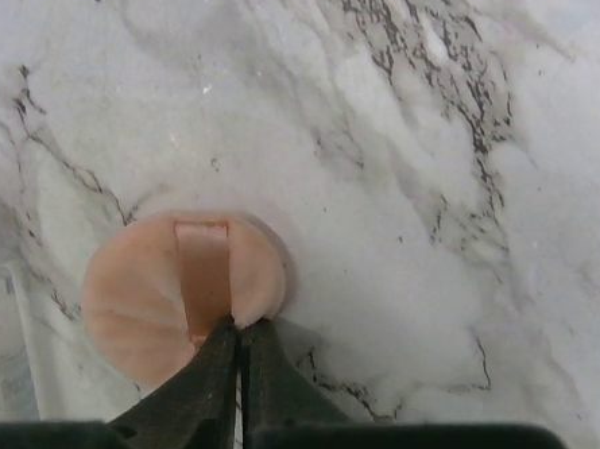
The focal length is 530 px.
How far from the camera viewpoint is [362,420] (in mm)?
148

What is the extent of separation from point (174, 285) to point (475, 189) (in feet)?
0.27

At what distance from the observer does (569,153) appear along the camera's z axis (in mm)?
126

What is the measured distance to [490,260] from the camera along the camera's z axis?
5.24 inches

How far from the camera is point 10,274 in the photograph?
0.528ft

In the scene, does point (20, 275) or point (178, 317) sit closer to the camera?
point (178, 317)

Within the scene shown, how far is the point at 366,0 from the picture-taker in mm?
131

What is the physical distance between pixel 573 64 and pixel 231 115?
0.08 m

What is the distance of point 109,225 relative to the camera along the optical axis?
15.7cm

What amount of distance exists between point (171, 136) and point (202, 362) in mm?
69

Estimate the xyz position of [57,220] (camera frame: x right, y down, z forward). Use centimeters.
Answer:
(-7.6, -0.1, 16.1)

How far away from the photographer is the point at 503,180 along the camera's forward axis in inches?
5.11

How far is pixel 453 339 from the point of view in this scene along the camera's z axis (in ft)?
0.45

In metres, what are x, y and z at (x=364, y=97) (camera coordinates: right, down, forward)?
(0.016, -0.031, 0.134)

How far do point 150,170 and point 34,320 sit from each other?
0.225 ft

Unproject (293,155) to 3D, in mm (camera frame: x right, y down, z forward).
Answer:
(-2, -18, 141)

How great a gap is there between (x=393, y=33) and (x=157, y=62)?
6.3 centimetres

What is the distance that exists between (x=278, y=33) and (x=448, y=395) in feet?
0.34

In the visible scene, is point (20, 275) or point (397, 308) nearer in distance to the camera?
point (397, 308)

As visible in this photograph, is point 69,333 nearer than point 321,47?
No

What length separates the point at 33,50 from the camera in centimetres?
15.4
